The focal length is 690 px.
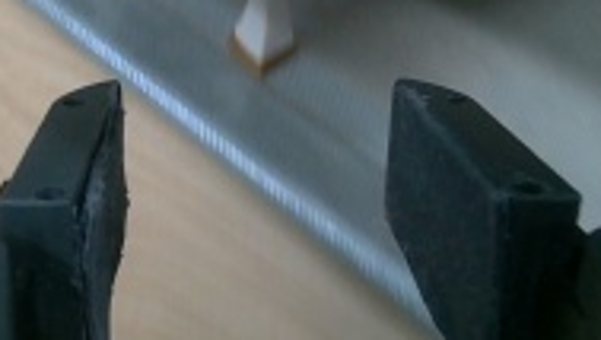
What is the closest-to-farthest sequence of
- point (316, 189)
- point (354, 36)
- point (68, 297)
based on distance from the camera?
1. point (68, 297)
2. point (316, 189)
3. point (354, 36)

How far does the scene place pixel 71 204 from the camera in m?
0.070

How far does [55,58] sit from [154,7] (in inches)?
1.34

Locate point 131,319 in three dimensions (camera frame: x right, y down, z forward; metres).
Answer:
(-0.042, 0.037, 0.174)

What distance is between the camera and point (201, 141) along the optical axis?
19.0cm

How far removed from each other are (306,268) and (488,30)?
9.1cm

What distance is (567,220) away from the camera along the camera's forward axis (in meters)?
0.077

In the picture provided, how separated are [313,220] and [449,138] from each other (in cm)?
9.7

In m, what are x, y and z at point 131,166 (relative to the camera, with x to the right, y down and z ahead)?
(-0.047, -0.001, 0.189)

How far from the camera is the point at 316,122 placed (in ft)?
0.641

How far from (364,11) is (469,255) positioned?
14.1cm

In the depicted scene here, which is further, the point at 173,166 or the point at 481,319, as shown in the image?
the point at 173,166

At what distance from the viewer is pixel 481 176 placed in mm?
80

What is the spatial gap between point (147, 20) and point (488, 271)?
15.1 cm

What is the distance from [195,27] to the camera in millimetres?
205

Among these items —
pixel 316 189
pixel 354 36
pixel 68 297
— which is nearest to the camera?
pixel 68 297

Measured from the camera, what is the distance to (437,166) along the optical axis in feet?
0.296

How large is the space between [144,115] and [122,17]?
0.033 metres

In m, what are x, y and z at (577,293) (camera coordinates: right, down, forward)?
(0.028, 0.012, 0.077)

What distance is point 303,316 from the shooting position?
0.583 ft

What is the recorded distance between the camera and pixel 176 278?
0.178 m
